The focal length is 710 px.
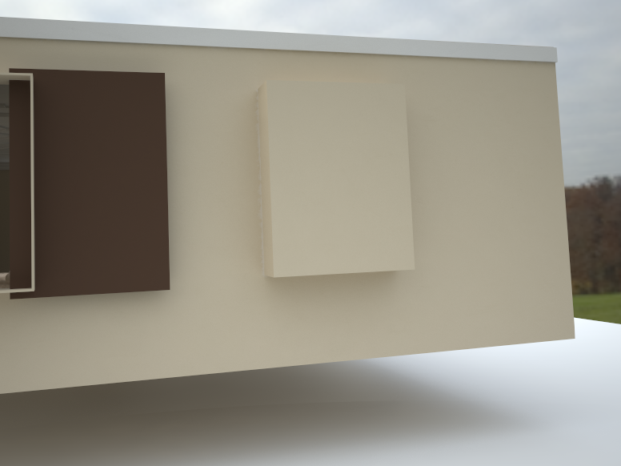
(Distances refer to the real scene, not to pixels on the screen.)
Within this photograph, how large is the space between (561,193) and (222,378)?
4.58 metres

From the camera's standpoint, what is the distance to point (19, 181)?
447cm

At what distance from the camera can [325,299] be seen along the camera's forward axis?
5.23 m

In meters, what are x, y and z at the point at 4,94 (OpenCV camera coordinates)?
(-3.01, -1.36, 6.83)

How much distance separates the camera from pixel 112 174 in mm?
4651

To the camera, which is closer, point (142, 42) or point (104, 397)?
point (142, 42)

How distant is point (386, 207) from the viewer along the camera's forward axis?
201 inches

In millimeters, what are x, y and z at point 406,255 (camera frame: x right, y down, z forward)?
(693, 161, 5139)

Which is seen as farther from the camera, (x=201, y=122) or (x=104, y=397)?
(x=104, y=397)

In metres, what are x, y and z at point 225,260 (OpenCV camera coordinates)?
(-0.60, 0.19, 5.01)

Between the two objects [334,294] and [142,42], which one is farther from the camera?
[334,294]

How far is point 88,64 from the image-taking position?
4734 mm

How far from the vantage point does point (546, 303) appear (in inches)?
230

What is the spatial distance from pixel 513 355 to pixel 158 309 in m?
5.94

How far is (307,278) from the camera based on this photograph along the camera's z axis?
5.20m

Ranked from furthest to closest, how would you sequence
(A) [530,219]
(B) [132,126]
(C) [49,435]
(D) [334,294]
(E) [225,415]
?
(E) [225,415] > (C) [49,435] > (A) [530,219] > (D) [334,294] > (B) [132,126]

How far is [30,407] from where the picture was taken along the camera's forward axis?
7370 millimetres

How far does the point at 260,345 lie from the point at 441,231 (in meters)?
1.65

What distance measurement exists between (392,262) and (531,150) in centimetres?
168

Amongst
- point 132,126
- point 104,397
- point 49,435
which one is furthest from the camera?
point 104,397

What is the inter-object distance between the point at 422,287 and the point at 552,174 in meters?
1.51

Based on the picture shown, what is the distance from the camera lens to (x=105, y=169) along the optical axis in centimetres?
464

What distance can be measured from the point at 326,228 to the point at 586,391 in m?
3.78
